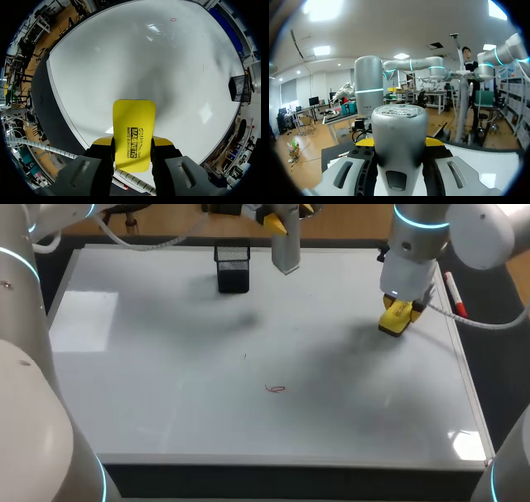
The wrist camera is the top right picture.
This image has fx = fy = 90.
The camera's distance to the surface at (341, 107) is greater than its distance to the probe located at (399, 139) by 110.7 cm.
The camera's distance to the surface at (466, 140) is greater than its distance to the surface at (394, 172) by 88.6 cm.
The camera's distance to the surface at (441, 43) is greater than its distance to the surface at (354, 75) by 215.1 cm.
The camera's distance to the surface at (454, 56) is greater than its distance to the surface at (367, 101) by 340.2 cm.
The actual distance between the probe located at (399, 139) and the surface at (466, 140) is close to 145.9 cm.
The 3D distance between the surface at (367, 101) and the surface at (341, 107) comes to 128.0 cm.
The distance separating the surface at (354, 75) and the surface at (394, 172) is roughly 28.4 cm.
